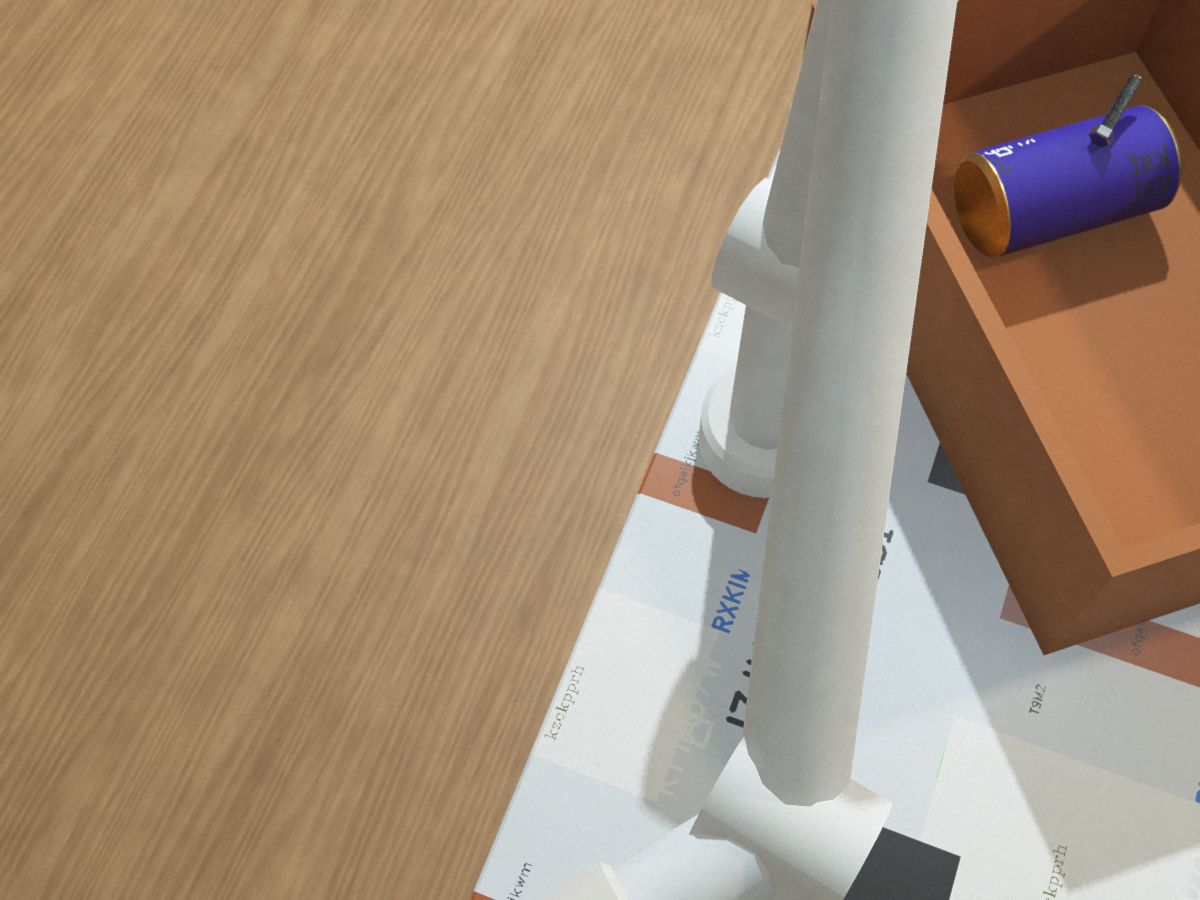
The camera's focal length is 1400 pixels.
The bolt at (1108, 124) sits 835mm from the camera.
The can at (1066, 182) sits 836mm from the camera.
The spot at pixel (1105, 490) sits 814mm from the camera.
The spot at pixel (297, 642) sits 1559mm from the camera.
The spot at pixel (620, 154) sits 1853mm from the camera.
